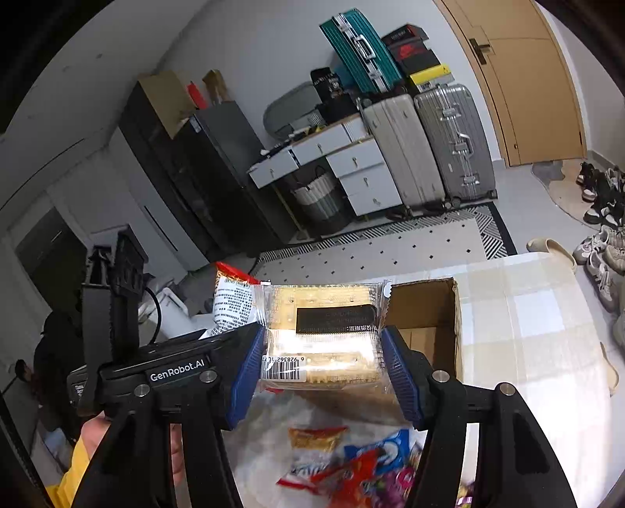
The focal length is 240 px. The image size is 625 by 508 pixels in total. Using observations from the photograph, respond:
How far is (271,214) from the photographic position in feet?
6.70

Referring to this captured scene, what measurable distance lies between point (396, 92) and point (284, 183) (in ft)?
3.71

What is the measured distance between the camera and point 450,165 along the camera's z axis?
1301mm

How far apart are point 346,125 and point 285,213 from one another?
99.5 centimetres

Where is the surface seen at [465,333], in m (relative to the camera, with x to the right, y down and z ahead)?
(0.213, 0.094, 0.309)

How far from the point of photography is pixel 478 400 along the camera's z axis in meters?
0.06

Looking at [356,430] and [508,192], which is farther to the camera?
[508,192]

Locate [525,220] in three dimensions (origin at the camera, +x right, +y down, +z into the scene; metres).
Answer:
(1.176, -0.295, 1.010)

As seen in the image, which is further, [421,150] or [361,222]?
[361,222]

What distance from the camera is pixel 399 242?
1458 mm

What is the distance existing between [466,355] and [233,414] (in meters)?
0.33

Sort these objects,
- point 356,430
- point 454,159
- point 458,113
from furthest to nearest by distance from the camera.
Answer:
point 454,159 > point 458,113 > point 356,430

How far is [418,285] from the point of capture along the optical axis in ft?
1.02

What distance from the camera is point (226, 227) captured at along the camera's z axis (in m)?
2.33

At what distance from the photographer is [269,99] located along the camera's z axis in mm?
1747

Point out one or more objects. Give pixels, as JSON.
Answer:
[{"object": "clear-wrapped cracker pack", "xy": [324, 336]}, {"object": "yellow sleeve", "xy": [66, 477]}]

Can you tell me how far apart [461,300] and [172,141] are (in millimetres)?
2573

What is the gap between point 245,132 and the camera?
1.87m
